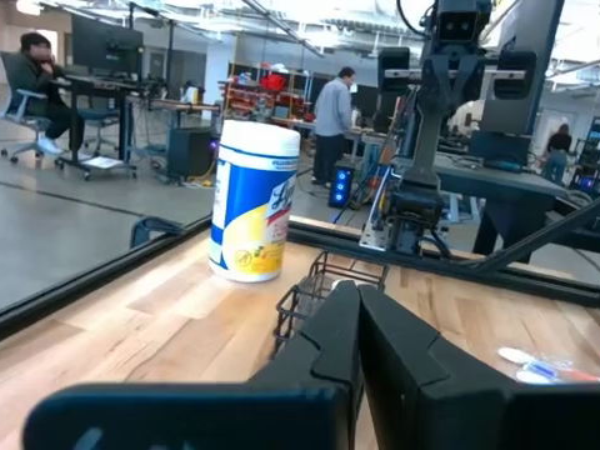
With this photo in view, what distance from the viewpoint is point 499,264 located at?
728 mm

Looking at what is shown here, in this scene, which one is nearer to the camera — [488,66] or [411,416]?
[411,416]

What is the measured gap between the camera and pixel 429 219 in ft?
2.231

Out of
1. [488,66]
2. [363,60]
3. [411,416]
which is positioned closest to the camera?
[411,416]

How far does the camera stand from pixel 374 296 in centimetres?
9.5

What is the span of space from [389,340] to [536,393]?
39mm

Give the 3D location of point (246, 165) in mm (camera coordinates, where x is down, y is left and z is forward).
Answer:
(-77, 68, 534)

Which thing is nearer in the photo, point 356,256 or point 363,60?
point 356,256

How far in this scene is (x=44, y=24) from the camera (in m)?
4.901

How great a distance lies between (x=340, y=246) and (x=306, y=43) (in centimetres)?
475.5

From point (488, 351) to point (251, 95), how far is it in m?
4.885

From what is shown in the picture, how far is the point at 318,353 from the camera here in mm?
67

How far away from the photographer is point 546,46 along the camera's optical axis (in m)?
0.996

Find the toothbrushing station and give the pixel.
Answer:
(316, 281)

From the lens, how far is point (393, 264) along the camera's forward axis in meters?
0.757

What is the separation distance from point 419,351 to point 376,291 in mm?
31

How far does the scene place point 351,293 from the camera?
3.87 inches

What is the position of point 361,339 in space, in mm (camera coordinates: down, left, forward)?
(25, -13, 87)
